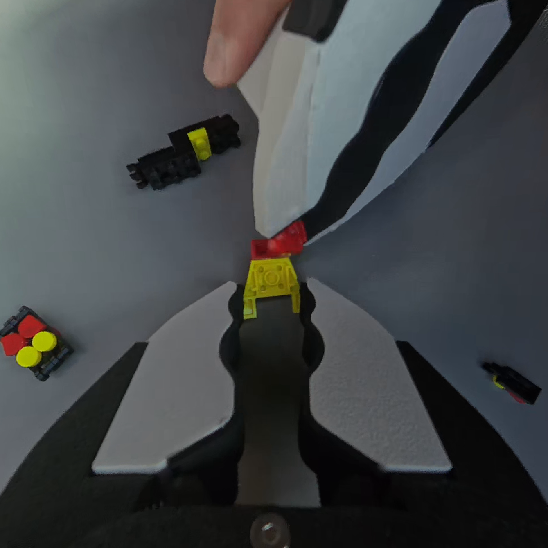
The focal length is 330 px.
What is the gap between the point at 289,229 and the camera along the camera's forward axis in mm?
123

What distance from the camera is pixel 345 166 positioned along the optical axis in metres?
0.122

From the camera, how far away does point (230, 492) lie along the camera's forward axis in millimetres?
122

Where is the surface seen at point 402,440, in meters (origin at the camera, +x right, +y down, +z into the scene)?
(0.026, 0.034, 0.064)

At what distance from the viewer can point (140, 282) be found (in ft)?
0.483

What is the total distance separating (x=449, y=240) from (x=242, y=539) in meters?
0.154

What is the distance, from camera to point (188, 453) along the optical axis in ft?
0.203

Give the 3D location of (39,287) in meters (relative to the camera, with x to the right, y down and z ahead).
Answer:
(-0.103, 0.007, 0.145)

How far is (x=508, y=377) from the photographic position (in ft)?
0.442

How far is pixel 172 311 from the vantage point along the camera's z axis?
0.144 metres

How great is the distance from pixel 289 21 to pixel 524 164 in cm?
15.0

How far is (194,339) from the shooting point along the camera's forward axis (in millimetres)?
93

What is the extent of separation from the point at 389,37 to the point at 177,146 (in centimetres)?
9.5

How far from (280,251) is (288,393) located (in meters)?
0.060

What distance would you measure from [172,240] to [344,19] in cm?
10.6

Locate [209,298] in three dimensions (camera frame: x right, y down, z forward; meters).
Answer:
(-0.022, 0.009, 0.114)

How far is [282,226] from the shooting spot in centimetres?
11.2
